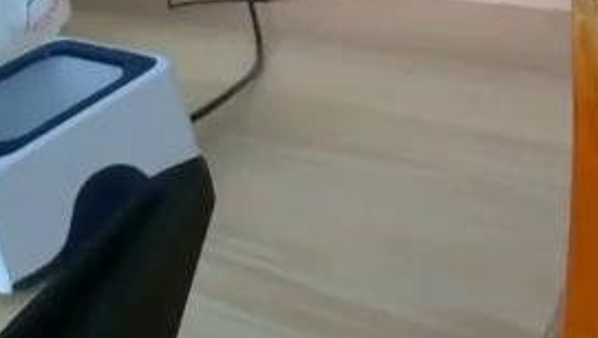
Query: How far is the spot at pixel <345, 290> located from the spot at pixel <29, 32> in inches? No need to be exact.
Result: They're about 15 inches apart.
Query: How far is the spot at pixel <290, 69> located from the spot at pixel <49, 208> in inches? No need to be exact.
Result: They're about 10 inches apart.
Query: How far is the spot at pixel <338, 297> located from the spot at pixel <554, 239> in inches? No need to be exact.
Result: They're about 4 inches apart.
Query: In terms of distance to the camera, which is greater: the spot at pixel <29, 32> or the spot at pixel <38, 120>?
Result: The spot at pixel <29, 32> sits farther back.
